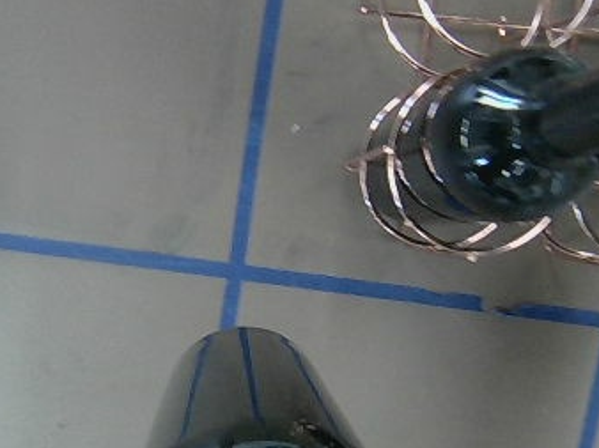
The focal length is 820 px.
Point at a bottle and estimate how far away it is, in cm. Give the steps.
Location: (514, 133)
Edges: (523, 49), (582, 188)
Size in pixels = √((582 - 523)² + (188 - 49)²) = 151 px
Physical size ≈ 5.9 cm
Depth = focal length · physical size / size in pixels = 820 · 5.9 / 151 = 32.0 cm
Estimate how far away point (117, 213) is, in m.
0.489
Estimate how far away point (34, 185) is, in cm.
48.5
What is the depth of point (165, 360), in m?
0.504
